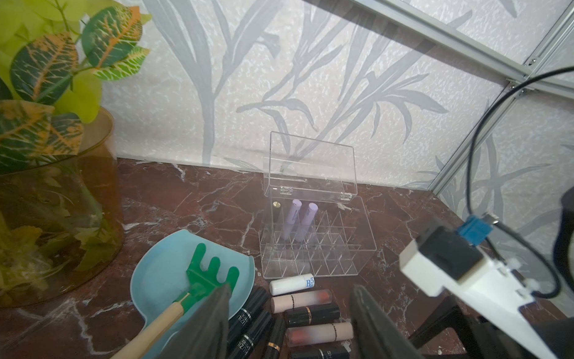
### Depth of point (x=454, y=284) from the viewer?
143 mm

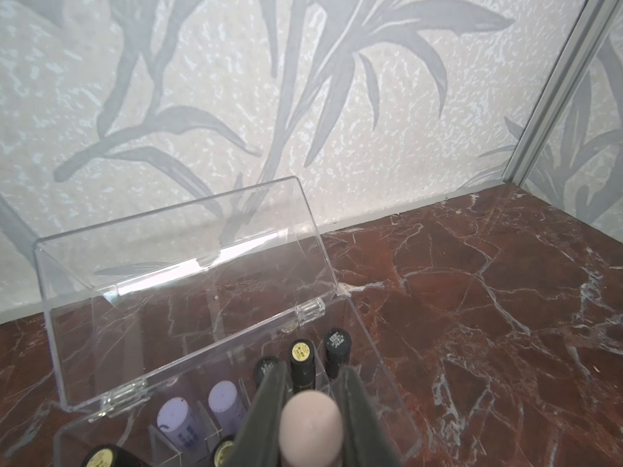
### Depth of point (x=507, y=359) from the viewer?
265 mm

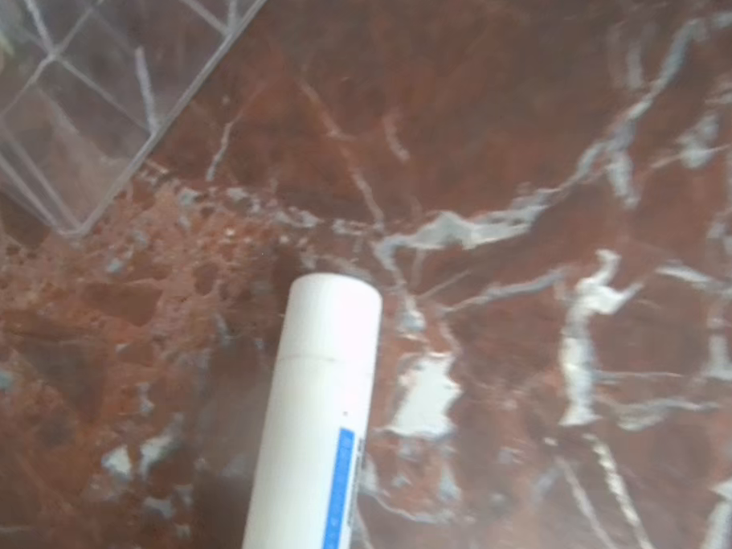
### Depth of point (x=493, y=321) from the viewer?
138 mm

